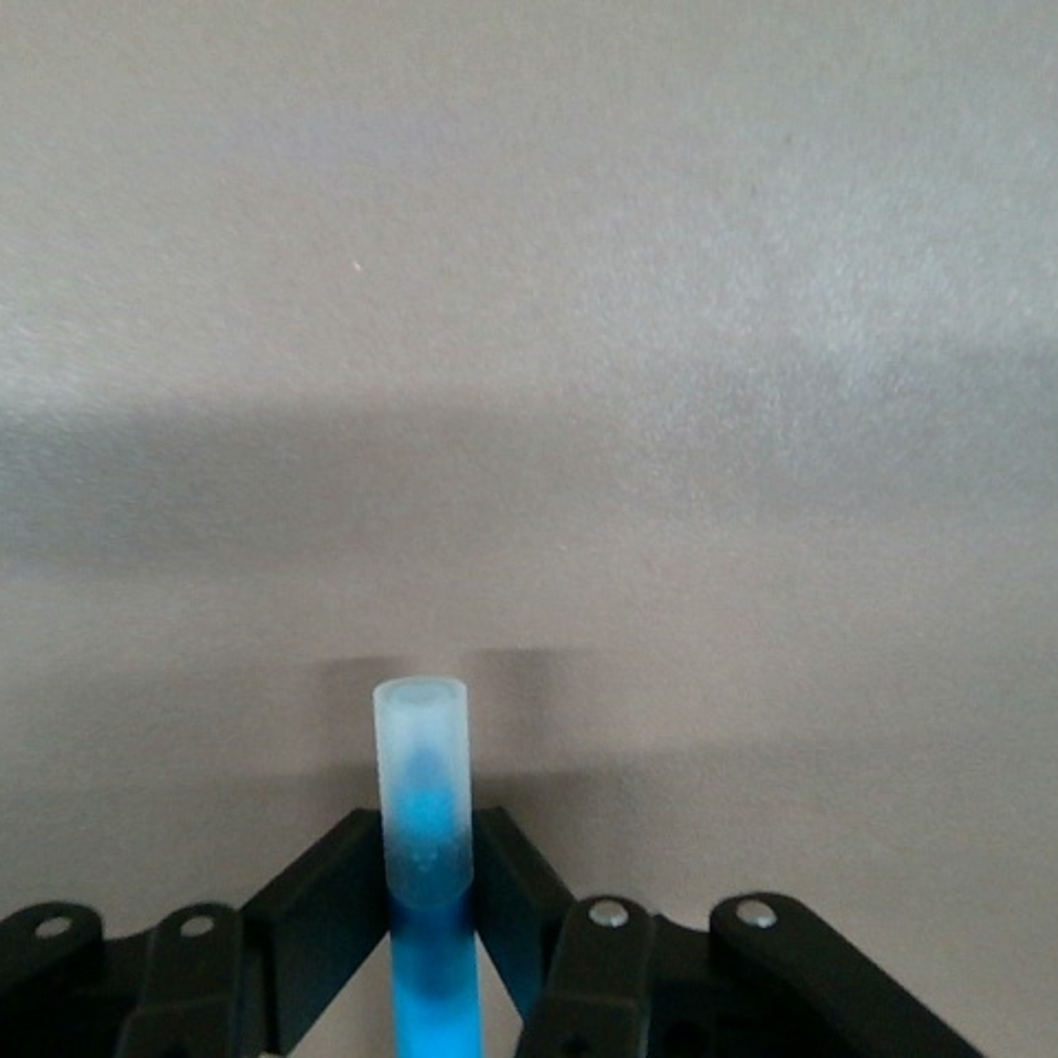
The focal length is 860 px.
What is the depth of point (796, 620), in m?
0.16
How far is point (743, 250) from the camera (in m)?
0.15
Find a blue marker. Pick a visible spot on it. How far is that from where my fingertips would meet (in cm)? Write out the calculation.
Where the fingertips would meet: pixel (429, 843), depth ~ 16.4 cm
Blue marker: pixel (424, 926), depth ~ 13.8 cm
Ahead = object depth - fingertip depth = 13.8 - 16.4 = -2.6 cm
Right of the fingertips ~ 0.1 cm
Down from the fingertips ~ 0.4 cm
Distance = sqrt(ahead**2 + right**2 + down**2) = sqrt((-2.6)**2 + 0.1**2 + 0.4**2) = 2.6 cm
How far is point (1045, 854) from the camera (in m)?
0.17
